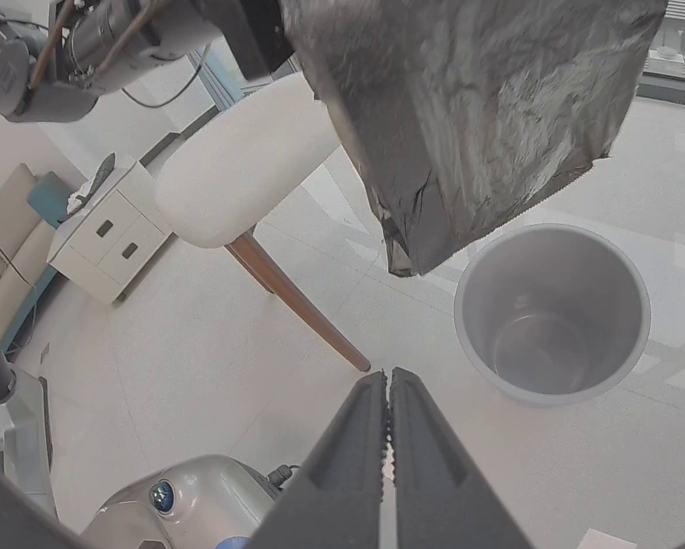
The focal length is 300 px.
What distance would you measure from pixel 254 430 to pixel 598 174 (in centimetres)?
97.3

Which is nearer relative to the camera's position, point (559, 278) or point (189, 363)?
point (559, 278)

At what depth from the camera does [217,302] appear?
936 mm

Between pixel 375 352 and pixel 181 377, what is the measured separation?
60.5 cm

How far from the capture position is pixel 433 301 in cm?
60.2

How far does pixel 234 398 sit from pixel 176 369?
0.951ft

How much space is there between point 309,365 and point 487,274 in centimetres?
43.8

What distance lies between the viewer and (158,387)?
868mm

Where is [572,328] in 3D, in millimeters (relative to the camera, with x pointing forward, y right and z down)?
(420, 380, 107)

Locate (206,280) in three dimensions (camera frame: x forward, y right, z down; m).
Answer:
(1.030, -0.475, 0.031)

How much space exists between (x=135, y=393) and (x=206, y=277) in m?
0.469

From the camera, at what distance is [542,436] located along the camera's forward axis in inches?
15.19

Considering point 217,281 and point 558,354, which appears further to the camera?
point 217,281

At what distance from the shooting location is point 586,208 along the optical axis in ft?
1.609

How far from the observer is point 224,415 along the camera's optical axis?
27.82 inches

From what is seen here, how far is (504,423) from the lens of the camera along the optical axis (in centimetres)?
42.9

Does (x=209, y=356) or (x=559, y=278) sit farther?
(x=209, y=356)

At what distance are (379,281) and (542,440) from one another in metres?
0.456

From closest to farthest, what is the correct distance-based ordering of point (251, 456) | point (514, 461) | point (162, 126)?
point (514, 461), point (251, 456), point (162, 126)

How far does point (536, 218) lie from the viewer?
55.6 centimetres

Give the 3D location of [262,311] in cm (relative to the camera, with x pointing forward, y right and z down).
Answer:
(82.7, -21.8, 10.3)

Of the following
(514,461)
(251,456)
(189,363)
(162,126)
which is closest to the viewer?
(514,461)

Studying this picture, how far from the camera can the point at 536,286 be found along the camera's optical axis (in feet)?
1.417
